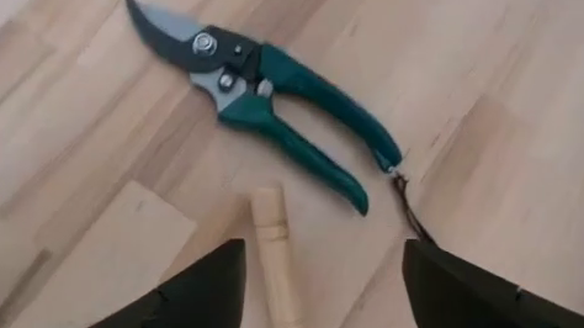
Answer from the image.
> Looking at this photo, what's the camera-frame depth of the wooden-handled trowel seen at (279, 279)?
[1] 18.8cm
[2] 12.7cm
[1]
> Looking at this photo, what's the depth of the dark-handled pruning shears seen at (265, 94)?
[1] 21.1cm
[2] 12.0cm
[1]
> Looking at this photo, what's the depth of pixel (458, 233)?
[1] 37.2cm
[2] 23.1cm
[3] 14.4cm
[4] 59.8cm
[2]
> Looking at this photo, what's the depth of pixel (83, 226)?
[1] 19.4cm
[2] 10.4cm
[1]
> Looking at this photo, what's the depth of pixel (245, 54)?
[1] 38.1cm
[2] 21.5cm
[2]
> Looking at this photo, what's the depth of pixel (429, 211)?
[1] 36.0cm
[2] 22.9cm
[2]
